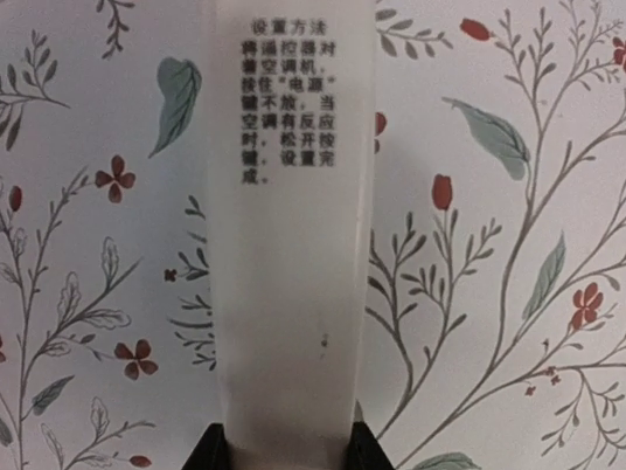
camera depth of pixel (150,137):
10 centimeters
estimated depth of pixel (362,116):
6 centimeters
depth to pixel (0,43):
9 centimeters
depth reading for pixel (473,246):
11 centimeters
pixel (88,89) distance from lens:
10 centimeters
